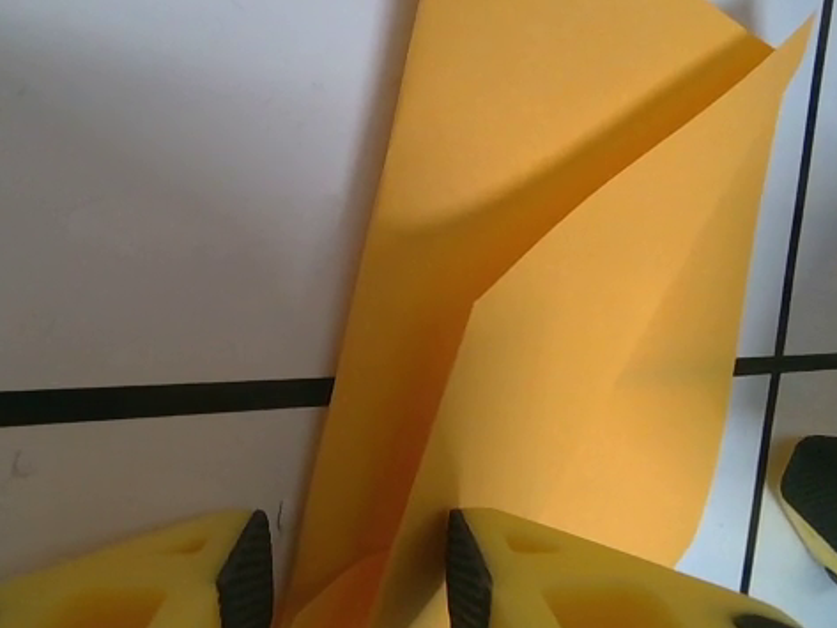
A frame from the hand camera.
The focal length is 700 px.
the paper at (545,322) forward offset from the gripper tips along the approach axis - 26 millimeters
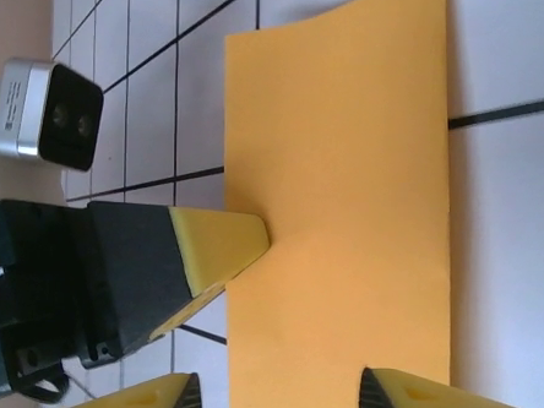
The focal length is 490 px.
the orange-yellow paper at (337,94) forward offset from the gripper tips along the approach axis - 124 millimeters
